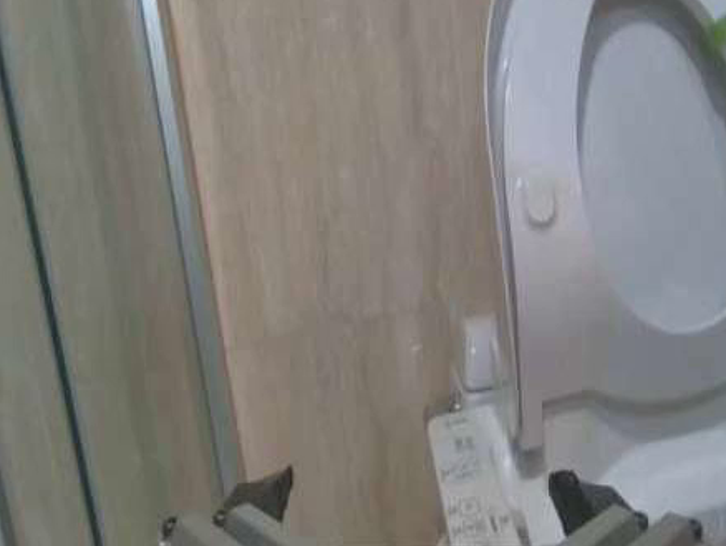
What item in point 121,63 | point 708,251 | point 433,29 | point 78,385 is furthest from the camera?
point 433,29

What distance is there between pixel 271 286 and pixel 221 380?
5.51 inches

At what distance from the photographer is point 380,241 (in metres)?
0.907

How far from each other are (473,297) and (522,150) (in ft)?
1.192

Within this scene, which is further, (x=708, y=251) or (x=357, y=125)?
(x=357, y=125)

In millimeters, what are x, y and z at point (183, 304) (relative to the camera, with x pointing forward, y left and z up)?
(852, 279, -38)

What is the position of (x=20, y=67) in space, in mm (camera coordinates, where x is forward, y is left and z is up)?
(533, 319, 143)

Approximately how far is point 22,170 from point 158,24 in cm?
41.7

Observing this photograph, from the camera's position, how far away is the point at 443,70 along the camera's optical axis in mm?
902

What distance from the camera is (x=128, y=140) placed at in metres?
0.764

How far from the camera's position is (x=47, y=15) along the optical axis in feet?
1.976

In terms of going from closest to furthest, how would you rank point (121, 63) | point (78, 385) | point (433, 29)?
1. point (78, 385)
2. point (121, 63)
3. point (433, 29)

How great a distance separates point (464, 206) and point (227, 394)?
45.6cm

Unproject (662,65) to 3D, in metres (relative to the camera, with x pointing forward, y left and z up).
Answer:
(0.630, -0.357, 0.186)

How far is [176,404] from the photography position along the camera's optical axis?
32.43 inches

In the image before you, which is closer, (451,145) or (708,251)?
(708,251)

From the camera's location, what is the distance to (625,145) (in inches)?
24.61

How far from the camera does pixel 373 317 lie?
91.0cm

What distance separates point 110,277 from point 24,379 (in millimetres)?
204

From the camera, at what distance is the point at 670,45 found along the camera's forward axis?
631mm

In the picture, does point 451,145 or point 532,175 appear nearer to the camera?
point 532,175

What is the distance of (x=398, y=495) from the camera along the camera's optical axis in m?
0.923

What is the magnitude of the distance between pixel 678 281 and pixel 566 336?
18.5cm
